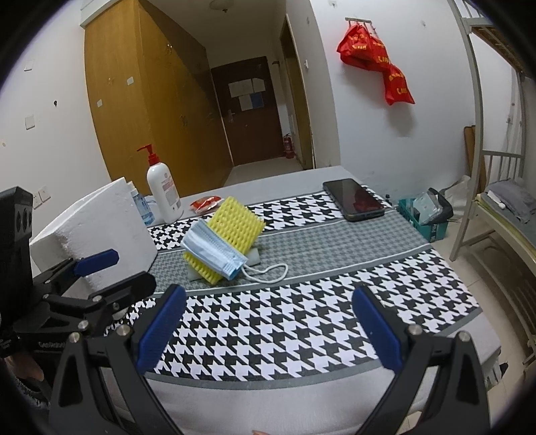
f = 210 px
**Can you work out the 3D position of the face mask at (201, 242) relative to the camera? Please use x forward, y left, z up and give the numbers in centimetres.**
25.7, 8.6, -1.9

**how far is the yellow sponge from the camera along each axis (x forward, y left, z up)? give three numbers in centimetres.**
28.0, 4.8, 0.7

